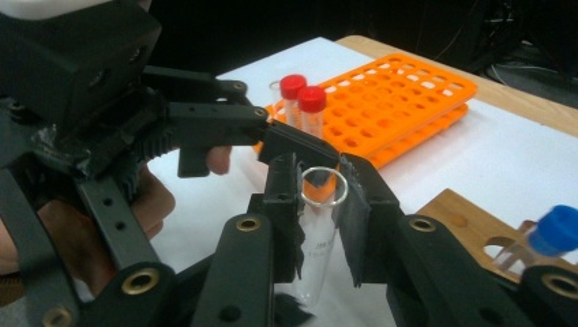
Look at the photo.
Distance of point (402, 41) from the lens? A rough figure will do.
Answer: around 146 cm
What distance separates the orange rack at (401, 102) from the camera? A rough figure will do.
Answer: around 32 cm
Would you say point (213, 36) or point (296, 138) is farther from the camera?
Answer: point (213, 36)
